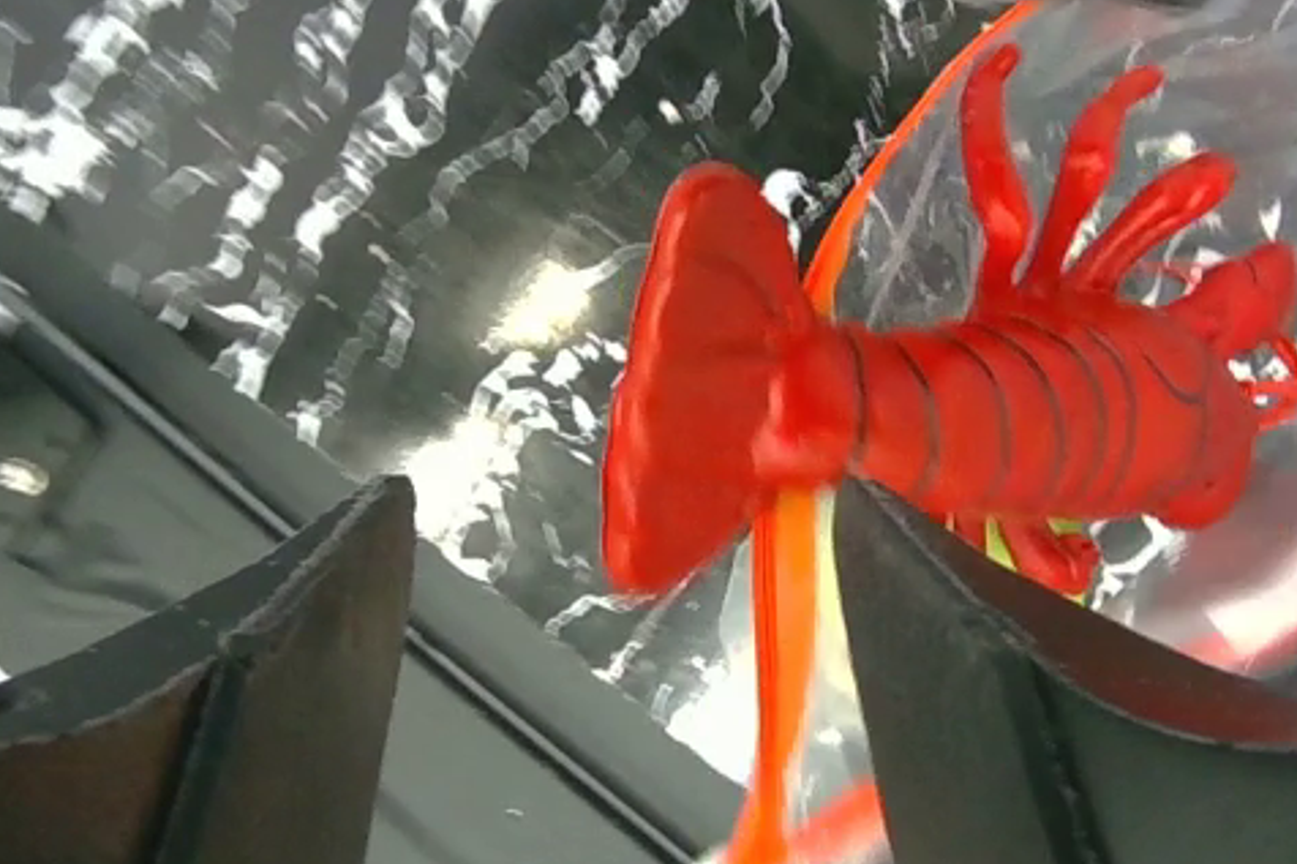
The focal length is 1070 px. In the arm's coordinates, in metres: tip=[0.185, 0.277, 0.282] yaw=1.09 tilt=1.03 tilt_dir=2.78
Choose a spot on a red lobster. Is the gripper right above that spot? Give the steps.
Red lobster: at (1069, 402)
Where the gripper would land: (651, 502)
Offset right in the picture ≈ 0.073 m
Offset up in the picture ≈ 0.019 m
Picture right, in the arm's axes = (cos(yaw), sin(yaw)) = (cos(1.09), sin(1.09)) = (0.462, 0.887)
Picture up, in the arm's axes = (-sin(yaw), cos(yaw)) = (-0.887, 0.462)
Move = offset right × picture right + offset up × picture up = 0.073 × (0.462, 0.887) + 0.019 × (-0.887, 0.462) = (0.017, 0.074) m
New position = tip + move = (0.185, 0.277) + (0.017, 0.074) = (0.202, 0.351) m
Distance to move = √(0.017² + 0.074²) = 0.076 m
Lined up (within 0.02 m)? 0.076 ≥ 0.02, so no
